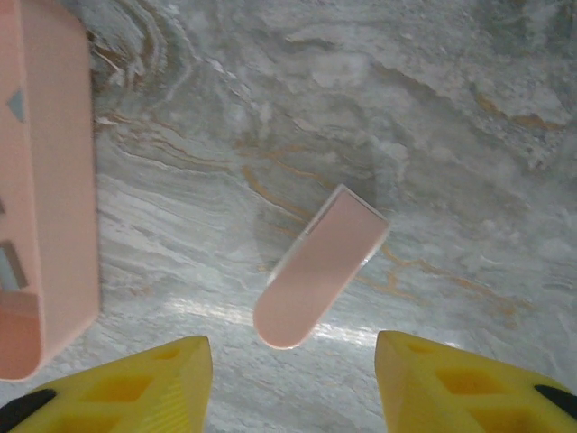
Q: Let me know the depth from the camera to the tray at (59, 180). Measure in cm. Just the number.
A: 15.5
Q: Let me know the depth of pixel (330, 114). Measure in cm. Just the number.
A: 15.6
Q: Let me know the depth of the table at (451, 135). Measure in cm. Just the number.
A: 14.8
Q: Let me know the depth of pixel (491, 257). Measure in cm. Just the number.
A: 15.2
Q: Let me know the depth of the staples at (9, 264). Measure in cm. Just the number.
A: 19.6
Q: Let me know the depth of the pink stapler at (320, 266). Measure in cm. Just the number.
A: 12.6
